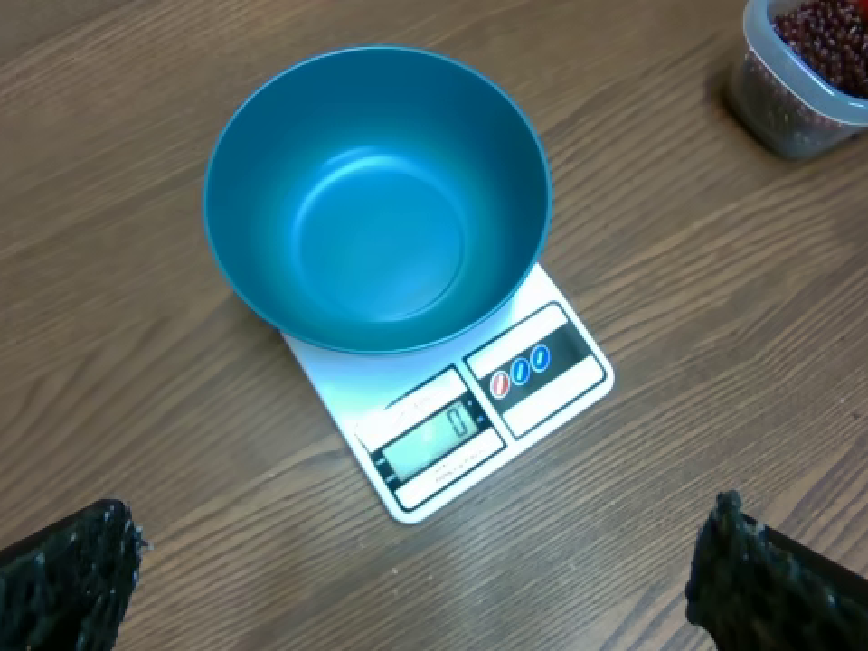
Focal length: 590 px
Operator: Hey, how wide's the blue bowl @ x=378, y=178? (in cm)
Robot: Approximately 16.6 cm.
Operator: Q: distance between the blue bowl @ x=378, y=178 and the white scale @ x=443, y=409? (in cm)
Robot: Approximately 14.3 cm.
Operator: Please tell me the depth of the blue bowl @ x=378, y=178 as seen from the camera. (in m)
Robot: Approximately 0.354 m.
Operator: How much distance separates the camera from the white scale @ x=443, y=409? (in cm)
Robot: Approximately 33.1 cm.
